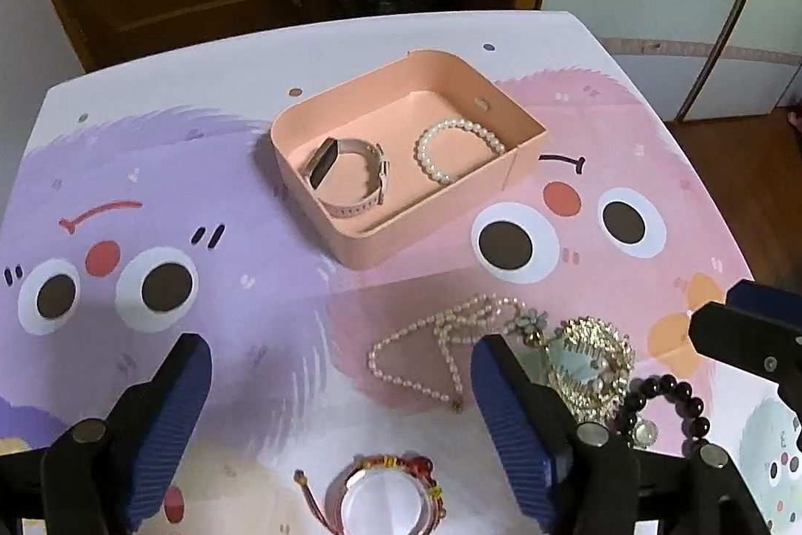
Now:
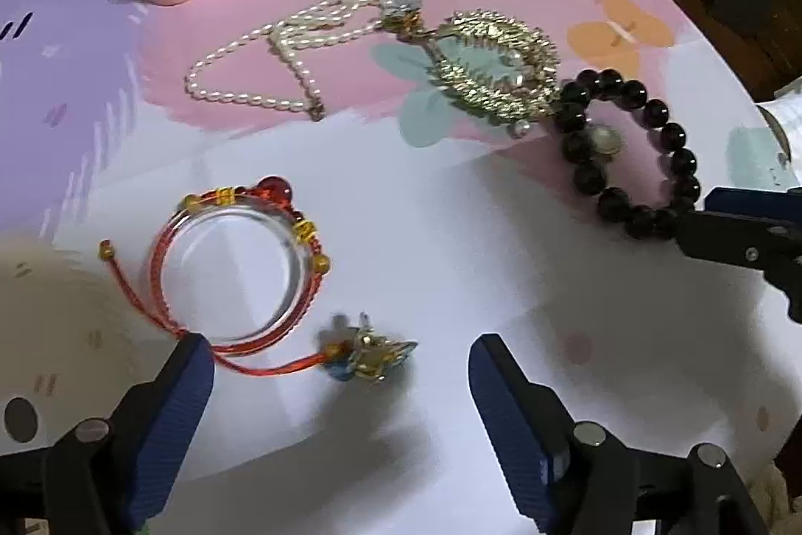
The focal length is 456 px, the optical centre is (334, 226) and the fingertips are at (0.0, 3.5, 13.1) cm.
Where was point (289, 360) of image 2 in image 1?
out of view
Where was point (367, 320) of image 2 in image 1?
out of view
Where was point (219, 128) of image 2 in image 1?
[388, 405]
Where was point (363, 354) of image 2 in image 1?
out of view
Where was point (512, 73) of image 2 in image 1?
[596, 377]
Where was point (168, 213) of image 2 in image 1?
[347, 462]
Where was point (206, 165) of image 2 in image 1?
[377, 433]
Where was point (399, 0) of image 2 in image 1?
[531, 310]
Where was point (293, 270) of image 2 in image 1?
[423, 513]
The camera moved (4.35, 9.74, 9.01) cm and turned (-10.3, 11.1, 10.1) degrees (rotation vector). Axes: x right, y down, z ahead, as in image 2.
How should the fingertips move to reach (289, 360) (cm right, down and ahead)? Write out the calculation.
Match in image 1: out of view, so can't triangulate
Depth by eye ≈ 14.8 cm
Right of the camera ≈ -1.5 cm
Down from the camera ≈ 4.5 cm
From the fingertips = (right, down, depth) - fingertips = (-1.5, 4.5, 14.8) - (0.0, 3.5, 13.1) = (-1.5, 1.0, 1.7) cm
Between the fingers? maybe
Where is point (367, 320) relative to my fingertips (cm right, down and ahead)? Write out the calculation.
Match in image 1: out of view, so can't triangulate
Depth by eye ≈ 15.4 cm
Right of the camera = (x - centre x) · depth / focal length = (367 - 334) · 15.4 / 456 = 1.1 cm
Down from the camera = (y - centre y) · depth / focal length = (320 - 226) · 15.4 / 456 = 3.2 cm
From the fingertips = (right, down, depth) - fingertips = (1.1, 3.2, 15.4) - (0.0, 3.5, 13.1) = (1.1, -0.3, 2.3) cm
Between the fingers? no
